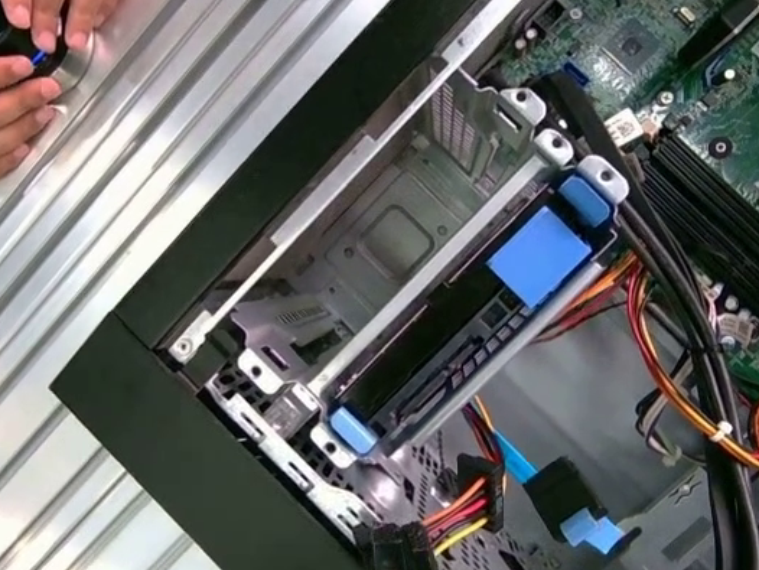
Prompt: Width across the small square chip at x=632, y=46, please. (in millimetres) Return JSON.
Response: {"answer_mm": 23}

